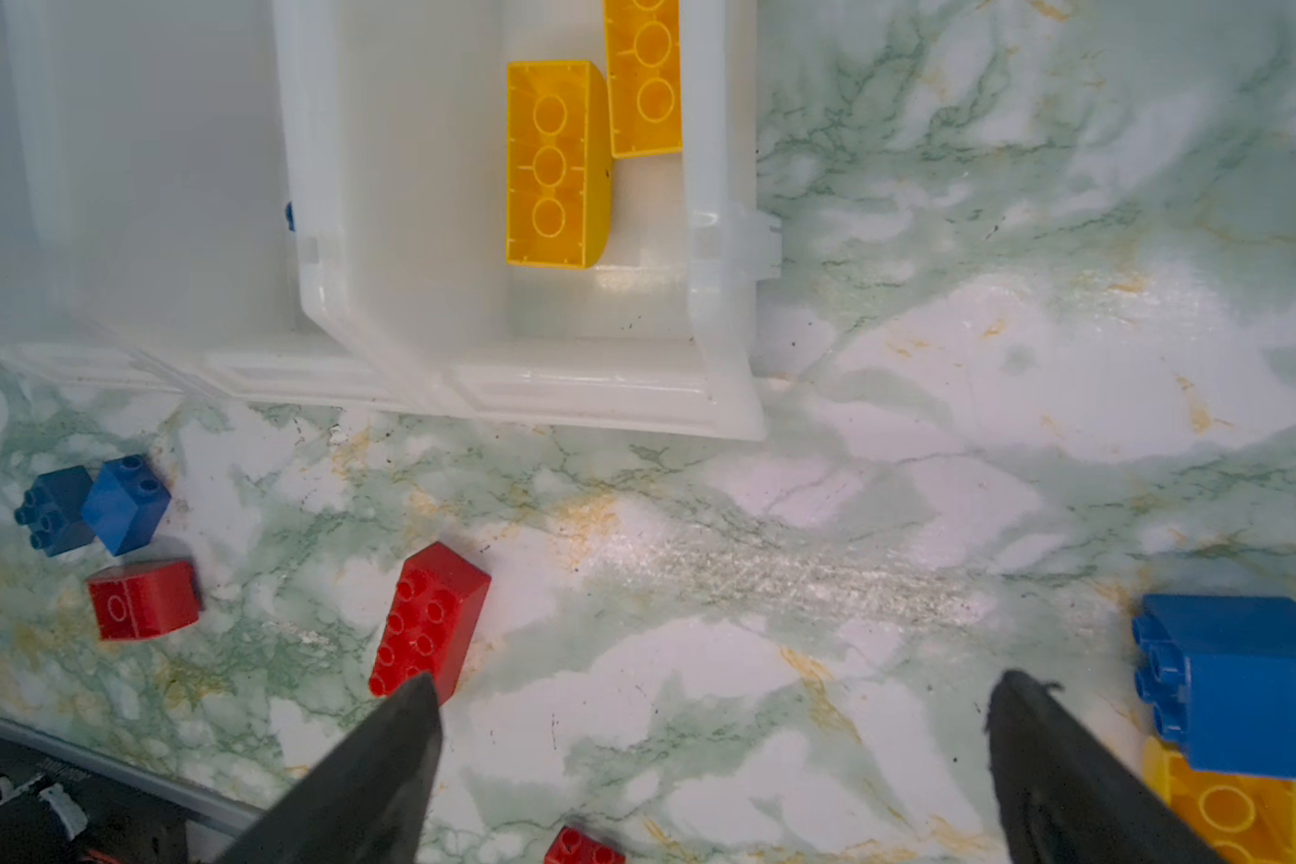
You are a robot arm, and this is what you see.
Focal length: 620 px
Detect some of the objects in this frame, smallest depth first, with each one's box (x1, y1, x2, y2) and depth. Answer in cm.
yellow toy brick: [506, 61, 612, 269]; 21.3 cm
red toy brick: [369, 542, 491, 702]; 26.1 cm
red toy brick: [86, 560, 200, 641]; 31.8 cm
blue toy brick: [82, 455, 170, 555]; 32.1 cm
blue toy brick: [14, 467, 94, 556]; 33.7 cm

